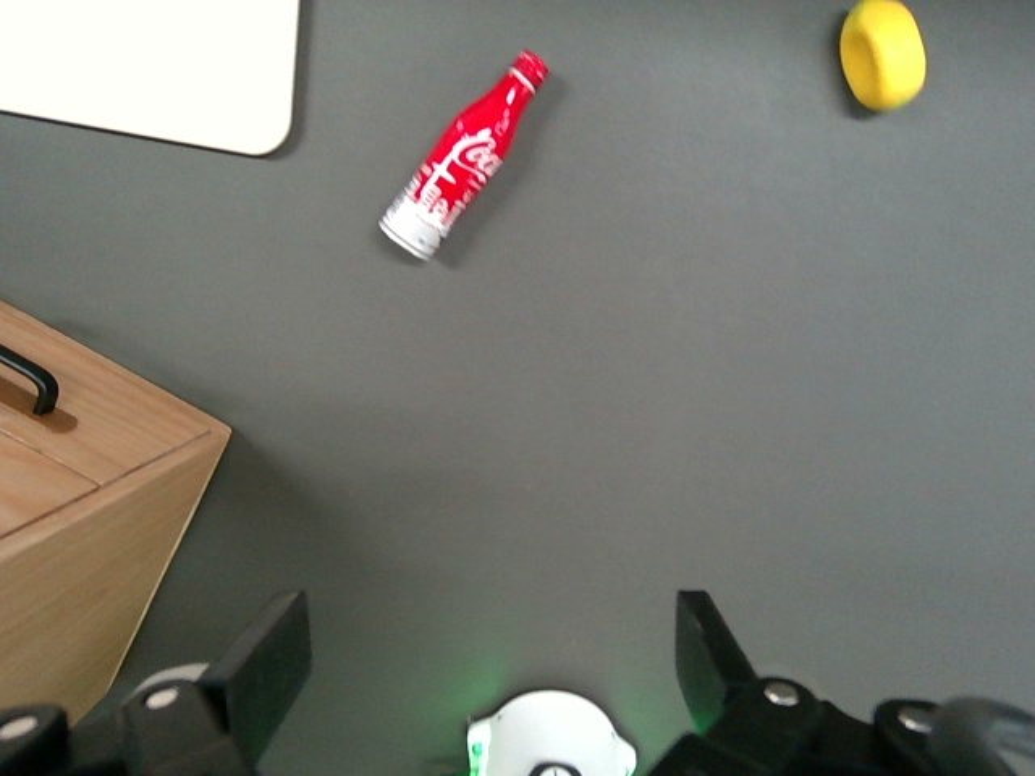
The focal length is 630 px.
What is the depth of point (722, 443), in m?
0.60
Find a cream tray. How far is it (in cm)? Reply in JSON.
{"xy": [146, 73], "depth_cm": 54.1}
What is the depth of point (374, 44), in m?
0.53
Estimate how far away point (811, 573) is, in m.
0.64
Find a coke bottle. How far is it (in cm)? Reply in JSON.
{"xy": [464, 159], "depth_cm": 50.3}
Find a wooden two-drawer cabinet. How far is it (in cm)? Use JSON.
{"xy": [81, 518], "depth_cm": 41.5}
